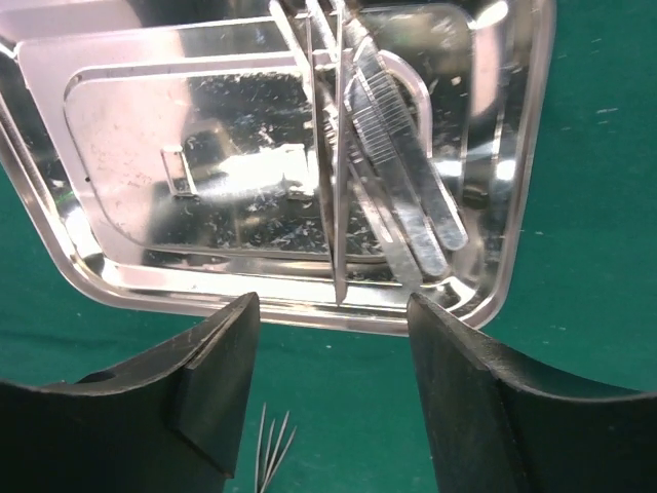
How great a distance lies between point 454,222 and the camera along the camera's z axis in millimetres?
173

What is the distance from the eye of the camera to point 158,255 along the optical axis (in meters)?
0.224

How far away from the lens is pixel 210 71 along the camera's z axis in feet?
0.537

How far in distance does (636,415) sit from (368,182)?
14.2cm

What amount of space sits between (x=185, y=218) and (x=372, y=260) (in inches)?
3.85

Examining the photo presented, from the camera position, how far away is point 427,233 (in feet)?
0.586

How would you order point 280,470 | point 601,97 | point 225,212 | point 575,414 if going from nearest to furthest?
point 575,414, point 601,97, point 225,212, point 280,470

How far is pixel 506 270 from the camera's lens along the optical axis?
0.176 meters

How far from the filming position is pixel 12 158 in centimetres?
20.7

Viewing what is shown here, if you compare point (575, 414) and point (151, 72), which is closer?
point (575, 414)

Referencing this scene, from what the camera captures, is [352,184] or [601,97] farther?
[352,184]

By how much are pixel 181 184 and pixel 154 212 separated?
2.6cm

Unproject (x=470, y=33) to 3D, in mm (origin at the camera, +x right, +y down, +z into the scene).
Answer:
(46, -75, 137)

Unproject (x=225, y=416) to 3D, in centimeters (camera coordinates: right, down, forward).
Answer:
(-2.9, 4.2, 10.3)

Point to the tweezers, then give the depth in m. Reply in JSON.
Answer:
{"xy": [395, 175], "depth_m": 0.169}

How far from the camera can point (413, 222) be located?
0.177 m

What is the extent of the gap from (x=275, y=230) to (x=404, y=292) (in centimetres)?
7.0

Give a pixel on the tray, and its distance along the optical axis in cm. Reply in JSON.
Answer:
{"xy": [124, 185], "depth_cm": 20.4}

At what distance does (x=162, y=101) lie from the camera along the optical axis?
0.576 feet
